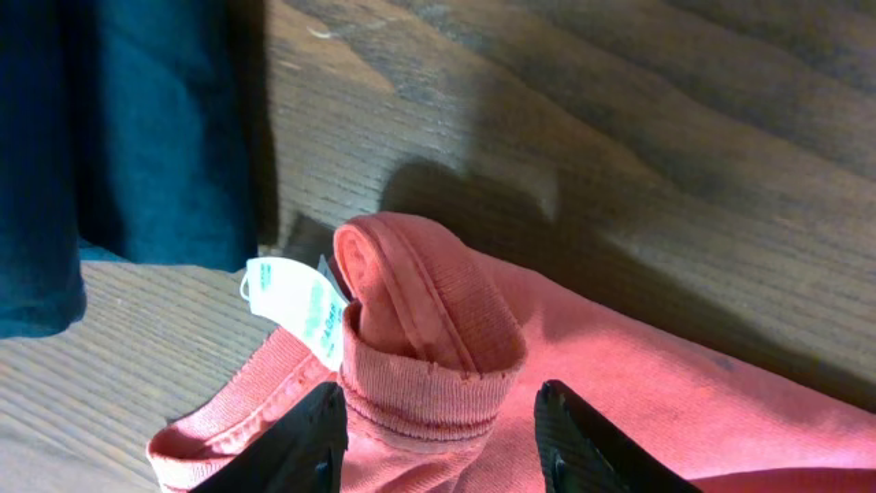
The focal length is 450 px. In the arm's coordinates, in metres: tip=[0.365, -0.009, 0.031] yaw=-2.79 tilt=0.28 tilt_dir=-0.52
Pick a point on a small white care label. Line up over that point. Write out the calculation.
Small white care label: at (293, 296)
Where the gripper would land: (437, 401)
Offset right in the picture ~ -0.051 m
Offset up in the picture ~ 0.008 m
Picture right, in the arm's axes = (cos(yaw), sin(yaw)) = (cos(-2.79), sin(-2.79)) = (-0.939, -0.344)
Picture up, in the arm's axes = (-sin(yaw), cos(yaw)) = (0.344, -0.939)
Move = offset right * picture right + offset up * picture up = -0.051 * (-0.939, -0.344) + 0.008 * (0.344, -0.939) = (0.051, 0.010) m
New position = tip + move = (0.365, -0.009) + (0.051, 0.010) = (0.416, 0.001) m
Length of the move = sqrt(0.051**2 + 0.010**2) = 0.052 m
Lined up to begin with (within 0.02 m)? 0.052 >= 0.02, so no
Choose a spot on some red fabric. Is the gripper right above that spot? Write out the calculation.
Red fabric: at (452, 310)
Where the gripper would land: (437, 401)
Offset right in the picture ~ 0.001 m
Offset up in the picture ~ 0.018 m
Picture right, in the arm's axes = (cos(yaw), sin(yaw)) = (cos(-2.79), sin(-2.79)) = (-0.939, -0.344)
Picture up, in the arm's axes = (-sin(yaw), cos(yaw)) = (0.344, -0.939)
Move = offset right * picture right + offset up * picture up = 0.001 * (-0.939, -0.344) + 0.018 * (0.344, -0.939) = (0.005, -0.017) m
New position = tip + move = (0.365, -0.009) + (0.005, -0.017) = (0.370, -0.026) m
Length of the move = sqrt(0.005**2 + (-0.017)**2) = 0.018 m
Lined up (within 0.02 m)? 0.018 < 0.02, so yes
